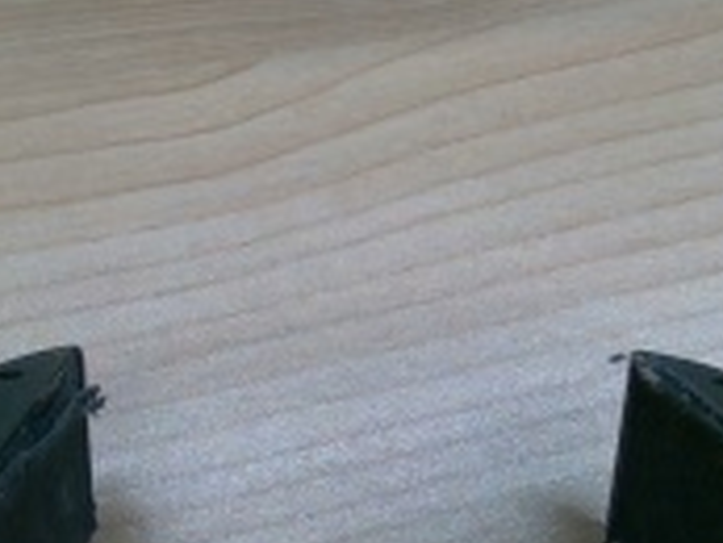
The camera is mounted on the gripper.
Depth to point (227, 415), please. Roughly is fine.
112 mm.
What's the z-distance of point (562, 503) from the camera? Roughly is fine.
110 mm.
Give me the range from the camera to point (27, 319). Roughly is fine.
118 mm.
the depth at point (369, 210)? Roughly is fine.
134 mm.
